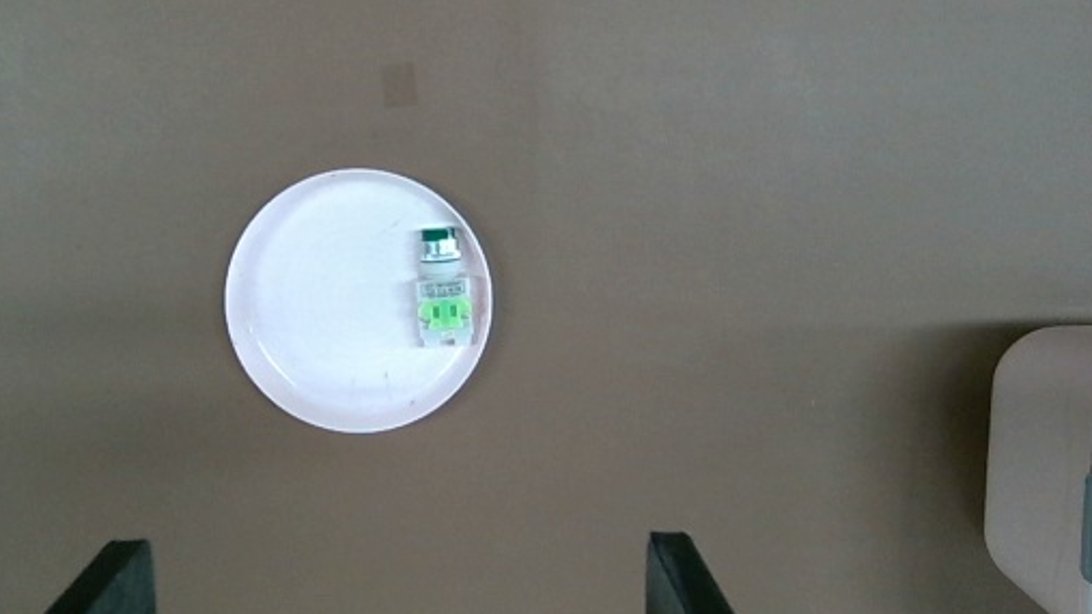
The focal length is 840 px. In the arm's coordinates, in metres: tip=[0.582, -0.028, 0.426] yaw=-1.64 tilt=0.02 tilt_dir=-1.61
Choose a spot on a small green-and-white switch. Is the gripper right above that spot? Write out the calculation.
Small green-and-white switch: at (442, 296)
Spot straight below the gripper: (432, 276)
Offset right in the image ≈ 0.007 m
Offset up in the image ≈ -0.014 m
Image right, in the arm's axes = (cos(yaw), sin(yaw)) = (cos(-1.64), sin(-1.64)) = (-0.069, -0.998)
Image up, in the arm's axes = (-sin(yaw), cos(yaw)) = (0.998, -0.069)
Move = offset right × image right + offset up × image up = 0.007 × (-0.069, -0.998) + (-0.014) × (0.998, -0.069) = (-0.014, -0.006) m
Target = tip + move = (0.582, -0.028) + (-0.014, -0.006) = (0.568, -0.034) m
Length of the move = √((-0.014)² + (-0.006)²) = 0.015 m
Lined up (within 0.02 m)? 0.015 < 0.02, so yes
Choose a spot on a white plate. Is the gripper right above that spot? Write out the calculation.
White plate: at (326, 337)
Spot straight below the gripper: (432, 276)
Offset right in the image ≈ -0.076 m
Offset up in the image ≈ -0.044 m
Image right, in the arm's axes = (cos(yaw), sin(yaw)) = (cos(-1.64), sin(-1.64)) = (-0.069, -0.998)
Image up, in the arm's axes = (-sin(yaw), cos(yaw)) = (0.998, -0.069)
Move = offset right × image right + offset up × image up = -0.076 × (-0.069, -0.998) + (-0.044) × (0.998, -0.069) = (-0.039, 0.079) m
Target = tip + move = (0.582, -0.028) + (-0.039, 0.079) = (0.543, 0.051) m
Length of the move = √((-0.039)² + 0.079²) = 0.088 m
Lined up (within 0.02 m)? 0.088 ≥ 0.02, so no
